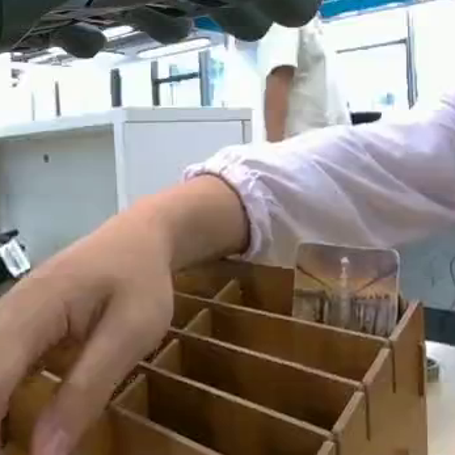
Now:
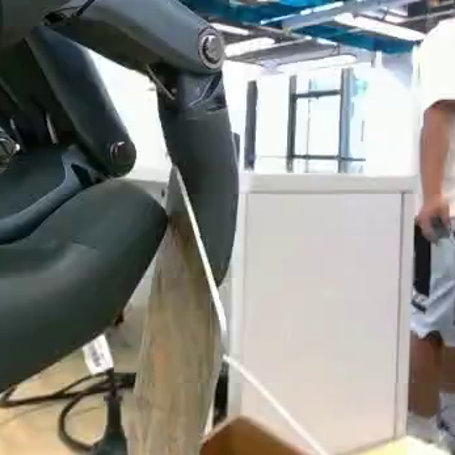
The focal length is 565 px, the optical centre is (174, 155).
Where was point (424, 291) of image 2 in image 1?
hidden
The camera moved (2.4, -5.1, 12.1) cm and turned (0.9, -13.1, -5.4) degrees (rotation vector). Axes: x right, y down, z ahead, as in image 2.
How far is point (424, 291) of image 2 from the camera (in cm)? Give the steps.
Same point in image 1: hidden, so can't triangulate
Depth ≈ 176.2 cm
